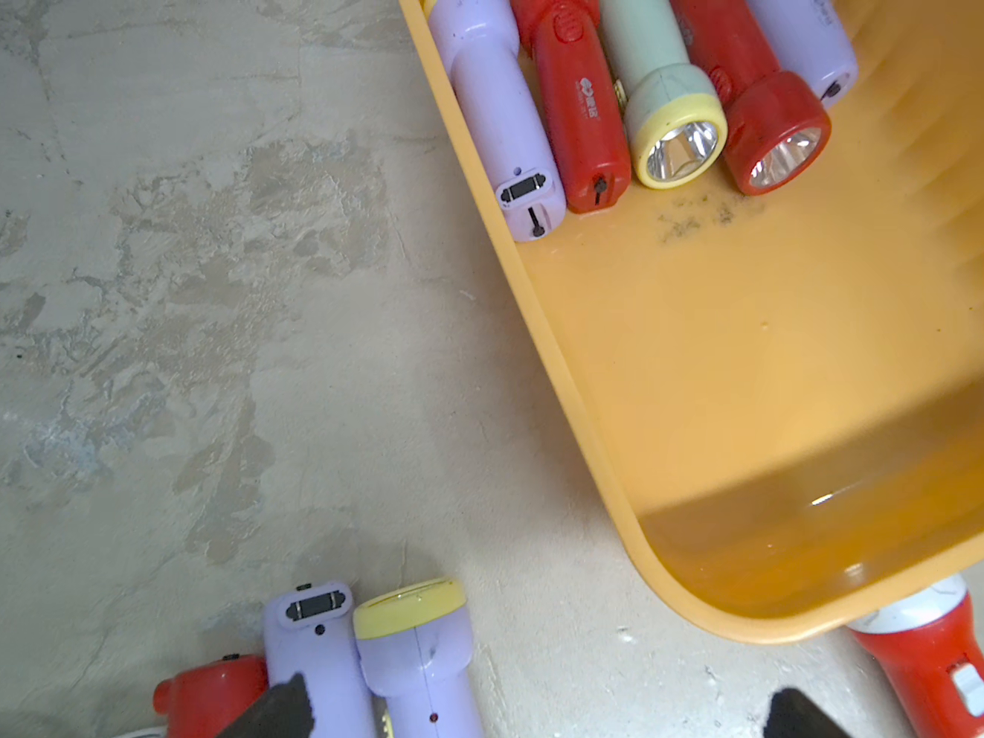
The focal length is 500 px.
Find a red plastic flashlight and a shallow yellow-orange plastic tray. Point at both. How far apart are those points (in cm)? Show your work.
Red plastic flashlight: pixel (591, 88), depth ≈ 24.1 cm
Shallow yellow-orange plastic tray: pixel (864, 367), depth ≈ 25.4 cm
Difference in the image plane ≈ 18.7 cm
Depth difference = 25.4 - 24.1 = 1.3 cm
Distance = √(difference in the image plane² + depth difference²) = √(18.7² + 1.3²) = 18.7 cm
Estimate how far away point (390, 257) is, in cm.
26.2
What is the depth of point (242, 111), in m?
0.277
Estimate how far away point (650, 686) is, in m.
0.225
